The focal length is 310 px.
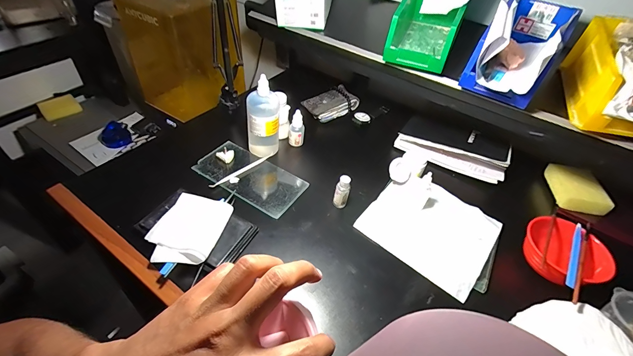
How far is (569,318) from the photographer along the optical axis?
0.40 m

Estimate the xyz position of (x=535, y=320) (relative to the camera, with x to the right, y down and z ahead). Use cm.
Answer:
(27.9, 18.3, 40.0)

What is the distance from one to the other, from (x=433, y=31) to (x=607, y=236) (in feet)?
1.60

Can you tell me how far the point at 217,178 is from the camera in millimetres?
550

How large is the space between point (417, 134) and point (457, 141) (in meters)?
0.08

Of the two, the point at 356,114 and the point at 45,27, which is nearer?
the point at 356,114

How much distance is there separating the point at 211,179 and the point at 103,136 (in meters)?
0.51

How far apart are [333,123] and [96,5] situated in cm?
76.9

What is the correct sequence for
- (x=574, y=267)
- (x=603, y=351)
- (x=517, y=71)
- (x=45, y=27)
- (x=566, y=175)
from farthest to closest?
(x=45, y=27) > (x=566, y=175) > (x=517, y=71) > (x=574, y=267) > (x=603, y=351)

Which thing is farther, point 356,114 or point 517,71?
point 356,114

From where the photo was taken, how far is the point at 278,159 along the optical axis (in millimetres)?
647

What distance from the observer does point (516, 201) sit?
0.65 metres

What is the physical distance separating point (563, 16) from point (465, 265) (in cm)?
40.6

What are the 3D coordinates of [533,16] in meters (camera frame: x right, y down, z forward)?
(0.343, -0.256, 0.509)

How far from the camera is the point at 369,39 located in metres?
0.72

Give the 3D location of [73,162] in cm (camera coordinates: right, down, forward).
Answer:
(-69.7, -4.3, 85.5)

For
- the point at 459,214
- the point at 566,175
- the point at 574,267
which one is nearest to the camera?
the point at 574,267

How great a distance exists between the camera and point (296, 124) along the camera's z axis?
2.010 ft

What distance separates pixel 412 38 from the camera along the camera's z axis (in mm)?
589

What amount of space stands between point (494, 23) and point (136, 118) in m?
0.94

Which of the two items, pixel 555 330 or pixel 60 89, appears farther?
pixel 60 89

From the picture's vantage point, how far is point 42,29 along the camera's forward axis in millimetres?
873

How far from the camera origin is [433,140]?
64.8 centimetres
